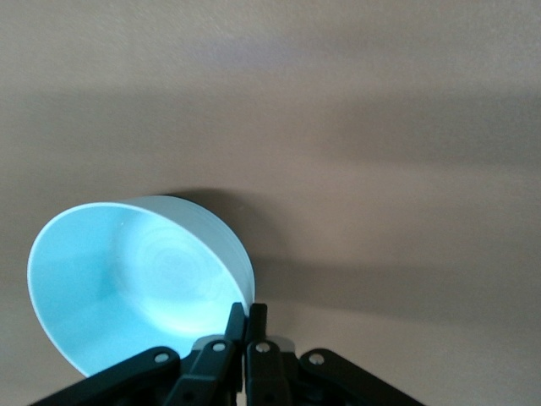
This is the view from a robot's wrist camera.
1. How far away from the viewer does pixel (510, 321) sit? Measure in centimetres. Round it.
roughly 18 centimetres
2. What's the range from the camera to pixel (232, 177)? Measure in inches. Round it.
roughly 7 inches
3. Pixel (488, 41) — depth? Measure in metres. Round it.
roughly 0.13 metres
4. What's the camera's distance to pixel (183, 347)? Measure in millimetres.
roughly 193 millimetres
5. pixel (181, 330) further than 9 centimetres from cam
yes
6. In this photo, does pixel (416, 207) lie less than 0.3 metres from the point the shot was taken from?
yes
